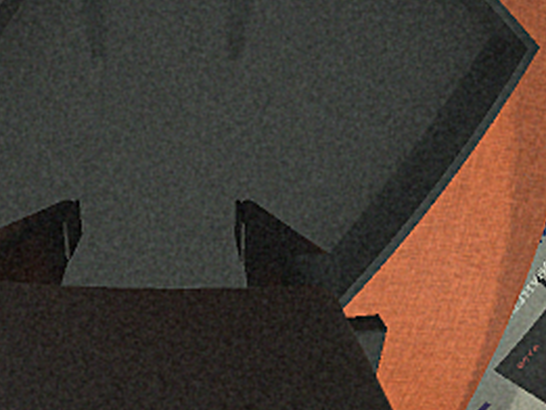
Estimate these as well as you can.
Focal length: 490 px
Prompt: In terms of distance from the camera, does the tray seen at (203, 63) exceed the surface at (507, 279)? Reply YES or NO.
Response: NO

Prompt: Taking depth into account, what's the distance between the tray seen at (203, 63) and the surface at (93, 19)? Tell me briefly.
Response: It comes to 5.2cm.

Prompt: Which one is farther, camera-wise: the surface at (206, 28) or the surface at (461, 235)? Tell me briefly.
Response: The surface at (461, 235) is farther.

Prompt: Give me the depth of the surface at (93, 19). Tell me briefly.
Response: The camera is 18.4cm from the surface at (93, 19).

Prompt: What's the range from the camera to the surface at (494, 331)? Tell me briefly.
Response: Maybe 28.2cm.

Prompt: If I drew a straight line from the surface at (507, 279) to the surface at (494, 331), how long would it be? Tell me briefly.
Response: It comes to 3.7cm.

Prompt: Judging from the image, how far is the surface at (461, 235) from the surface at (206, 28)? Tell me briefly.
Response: About 17.0cm, straight-line.

